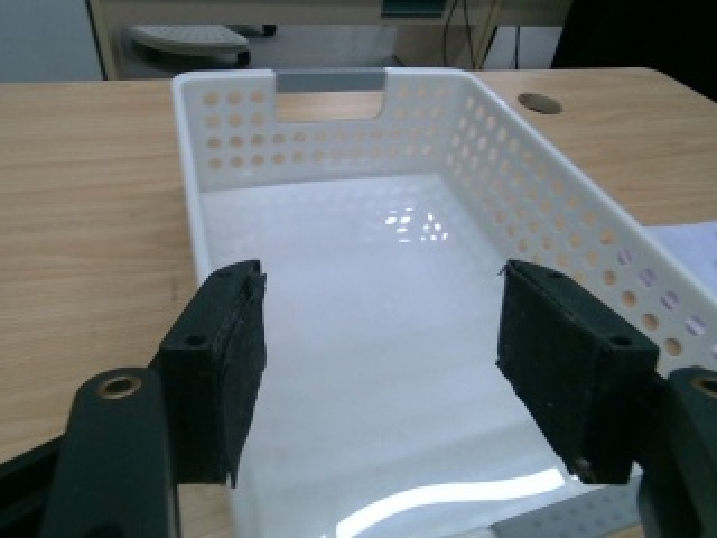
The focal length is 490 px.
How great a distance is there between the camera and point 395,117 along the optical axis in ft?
1.186

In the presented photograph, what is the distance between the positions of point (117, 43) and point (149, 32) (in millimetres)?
251

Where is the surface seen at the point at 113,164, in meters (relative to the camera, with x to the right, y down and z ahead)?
(-0.185, -0.079, 0.356)

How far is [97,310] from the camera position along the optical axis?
0.259 m

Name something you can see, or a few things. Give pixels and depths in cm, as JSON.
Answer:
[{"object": "basket", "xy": [395, 225], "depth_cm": 34.8}]

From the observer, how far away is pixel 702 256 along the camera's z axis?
0.330 metres

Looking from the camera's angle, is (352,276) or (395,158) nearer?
(352,276)

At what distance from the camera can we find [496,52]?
180.8 centimetres

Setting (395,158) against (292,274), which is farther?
(395,158)

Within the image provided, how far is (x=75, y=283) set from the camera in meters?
0.270

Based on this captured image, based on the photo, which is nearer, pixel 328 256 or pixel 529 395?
pixel 529 395

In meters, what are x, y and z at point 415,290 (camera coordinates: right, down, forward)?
(0.035, 0.013, 0.305)

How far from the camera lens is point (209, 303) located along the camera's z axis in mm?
81

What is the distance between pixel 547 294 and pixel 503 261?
25.7 centimetres

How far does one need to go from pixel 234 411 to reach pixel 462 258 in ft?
0.899

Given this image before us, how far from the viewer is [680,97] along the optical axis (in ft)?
2.002

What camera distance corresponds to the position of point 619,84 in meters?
0.617

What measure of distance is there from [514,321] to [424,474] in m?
0.150
